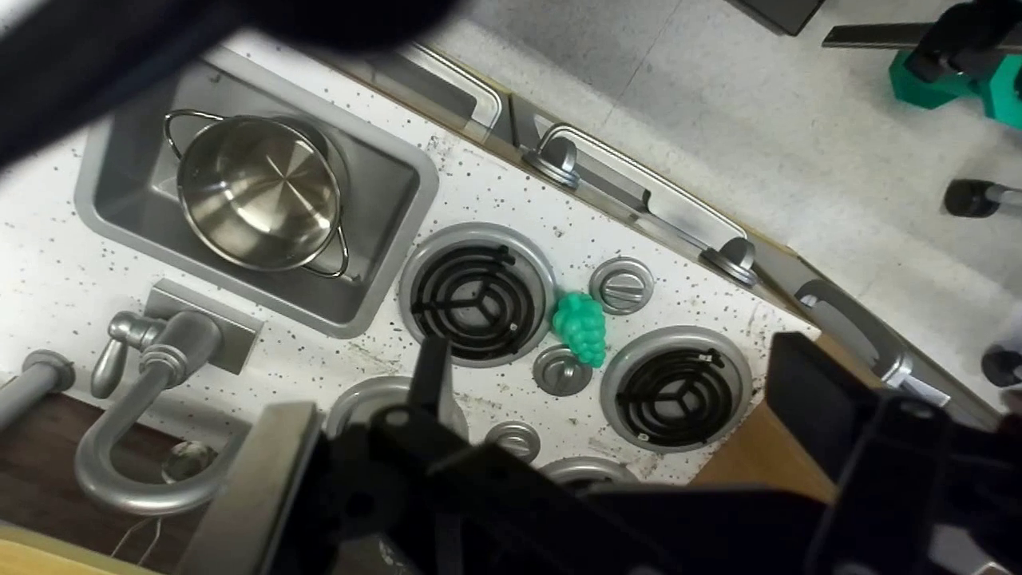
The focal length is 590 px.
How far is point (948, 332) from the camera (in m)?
1.19
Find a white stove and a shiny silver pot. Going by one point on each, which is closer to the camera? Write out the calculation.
White stove: pixel (488, 394), depth: about 55.2 cm
Shiny silver pot: pixel (259, 192), depth: about 50.1 cm
Depths: 50.1 < 55.2
Closer: shiny silver pot
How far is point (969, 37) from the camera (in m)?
0.33
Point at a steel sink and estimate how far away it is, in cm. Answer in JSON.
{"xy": [383, 200], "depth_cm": 48.6}
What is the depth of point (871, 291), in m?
1.15
